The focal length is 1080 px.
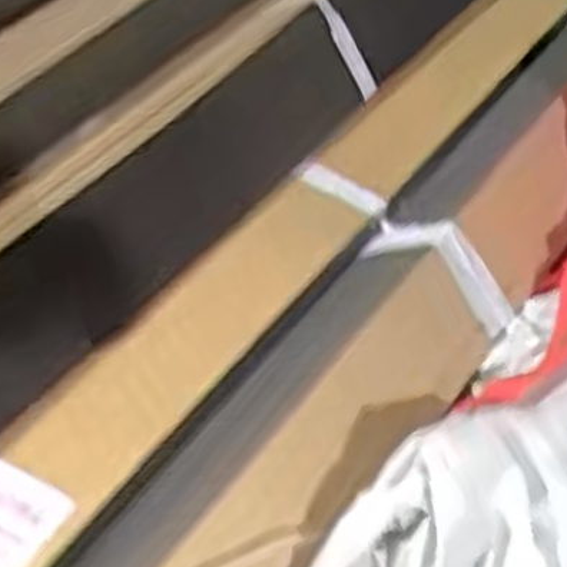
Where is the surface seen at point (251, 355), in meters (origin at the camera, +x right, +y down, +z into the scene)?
(-0.022, 0.050, 0.748)

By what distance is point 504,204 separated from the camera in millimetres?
792

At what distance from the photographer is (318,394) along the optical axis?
2.232 feet

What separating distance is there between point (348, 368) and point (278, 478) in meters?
0.089

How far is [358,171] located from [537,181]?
0.489ft

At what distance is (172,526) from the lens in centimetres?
64.3

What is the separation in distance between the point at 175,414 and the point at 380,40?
0.399m

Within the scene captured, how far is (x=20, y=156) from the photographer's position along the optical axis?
762 millimetres

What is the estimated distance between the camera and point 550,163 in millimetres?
824

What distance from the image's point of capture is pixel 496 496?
586mm

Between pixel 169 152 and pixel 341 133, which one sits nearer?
pixel 169 152

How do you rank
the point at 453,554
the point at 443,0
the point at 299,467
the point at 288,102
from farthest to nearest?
the point at 443,0 > the point at 288,102 > the point at 299,467 > the point at 453,554

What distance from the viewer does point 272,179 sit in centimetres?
86.6

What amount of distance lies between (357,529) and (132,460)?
0.171 m

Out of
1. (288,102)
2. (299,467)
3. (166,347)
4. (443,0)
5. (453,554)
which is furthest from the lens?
(443,0)

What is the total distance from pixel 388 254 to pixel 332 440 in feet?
0.563

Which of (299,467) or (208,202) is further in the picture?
(208,202)

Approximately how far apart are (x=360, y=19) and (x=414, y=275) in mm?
277

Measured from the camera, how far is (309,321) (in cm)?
76.9

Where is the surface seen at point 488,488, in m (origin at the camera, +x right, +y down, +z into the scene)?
(0.113, 0.113, 0.587)

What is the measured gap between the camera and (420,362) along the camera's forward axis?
732 millimetres

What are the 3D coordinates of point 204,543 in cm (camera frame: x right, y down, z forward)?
(-4.6, 15.1, 62.4)

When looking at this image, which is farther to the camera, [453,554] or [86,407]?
[86,407]
